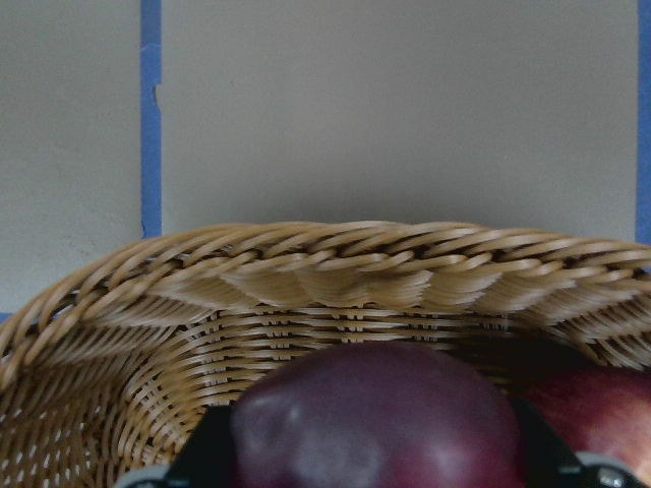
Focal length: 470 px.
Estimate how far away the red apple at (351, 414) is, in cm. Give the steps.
True span ~ 8.2 cm
Opposite edges: (233, 414), (514, 414)
Apparent span = 514 - 233 = 281 px
Depth = focal length * true span / apparent span = 470 * 8.2 / 281 = 13.7 cm
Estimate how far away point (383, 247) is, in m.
0.156
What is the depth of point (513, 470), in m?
0.131
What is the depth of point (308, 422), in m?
0.129
